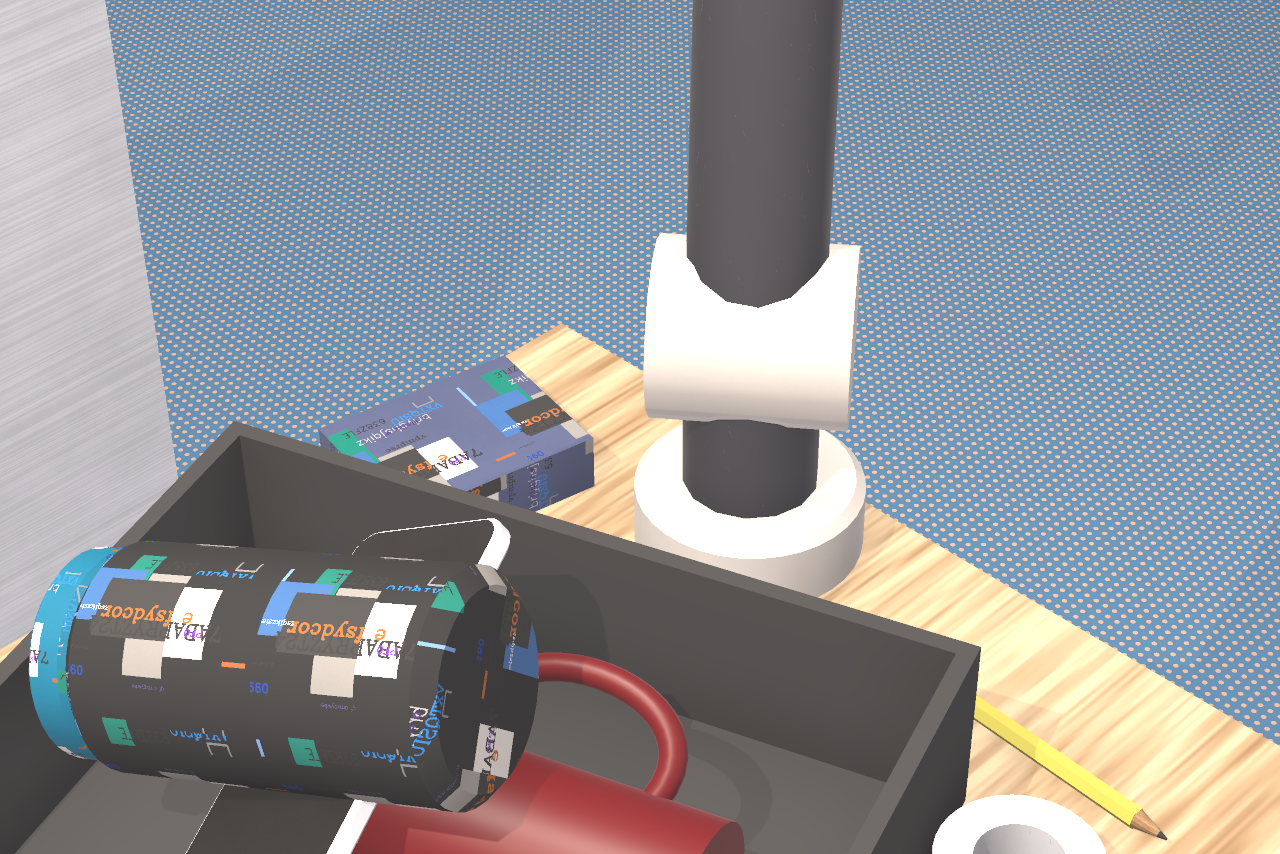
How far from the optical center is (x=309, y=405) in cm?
215.3

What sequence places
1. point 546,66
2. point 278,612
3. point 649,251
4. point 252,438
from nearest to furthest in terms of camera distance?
point 278,612, point 252,438, point 649,251, point 546,66

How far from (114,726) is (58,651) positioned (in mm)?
31

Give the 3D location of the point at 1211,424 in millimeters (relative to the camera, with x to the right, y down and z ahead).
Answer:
(476, -2, 2124)

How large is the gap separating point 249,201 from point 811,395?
5.056 feet

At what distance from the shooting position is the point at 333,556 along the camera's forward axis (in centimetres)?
81.0

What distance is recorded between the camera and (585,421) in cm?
109.2

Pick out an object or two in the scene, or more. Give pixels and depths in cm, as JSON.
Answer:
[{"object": "jar", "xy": [289, 671], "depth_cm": 77.8}, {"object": "box", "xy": [476, 437], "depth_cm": 104.0}]

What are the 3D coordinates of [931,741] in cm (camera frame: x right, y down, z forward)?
(9.6, 10.3, 83.6)

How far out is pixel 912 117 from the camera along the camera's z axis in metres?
2.514

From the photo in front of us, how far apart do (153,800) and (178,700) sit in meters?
0.131

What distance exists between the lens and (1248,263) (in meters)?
2.310

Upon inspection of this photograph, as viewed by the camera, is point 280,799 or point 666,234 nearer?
point 280,799

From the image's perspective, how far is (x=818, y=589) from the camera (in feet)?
3.262

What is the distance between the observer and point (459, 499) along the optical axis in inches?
36.78

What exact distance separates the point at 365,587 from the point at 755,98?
0.234 metres

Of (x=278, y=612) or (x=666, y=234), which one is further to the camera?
(x=666, y=234)

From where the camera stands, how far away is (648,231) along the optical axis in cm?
235.8
